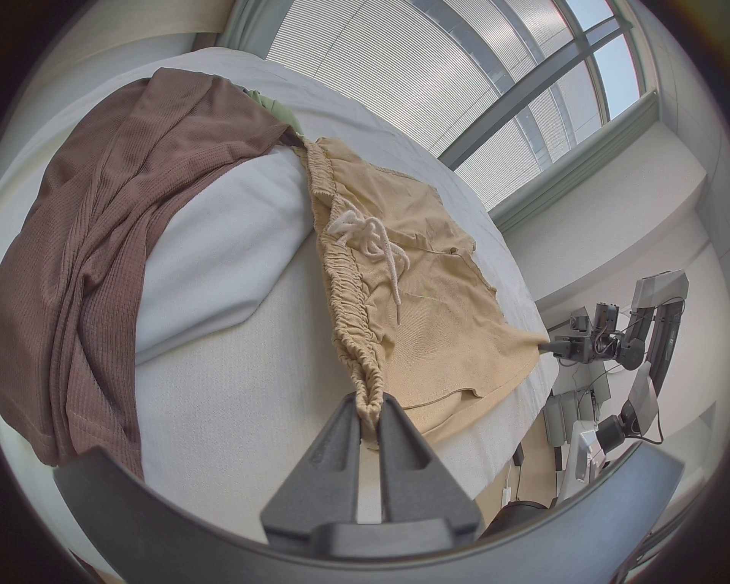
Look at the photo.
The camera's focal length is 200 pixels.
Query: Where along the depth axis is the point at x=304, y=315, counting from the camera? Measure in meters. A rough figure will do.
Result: Approximately 0.16 m.
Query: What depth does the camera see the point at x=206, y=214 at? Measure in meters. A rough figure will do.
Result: 0.11 m or so.
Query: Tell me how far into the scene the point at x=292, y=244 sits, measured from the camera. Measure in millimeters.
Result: 176 mm from the camera.
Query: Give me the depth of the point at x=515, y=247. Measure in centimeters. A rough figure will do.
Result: The point at x=515, y=247 sits about 169 cm away.
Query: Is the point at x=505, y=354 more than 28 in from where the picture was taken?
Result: No
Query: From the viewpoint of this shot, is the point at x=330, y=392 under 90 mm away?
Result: No
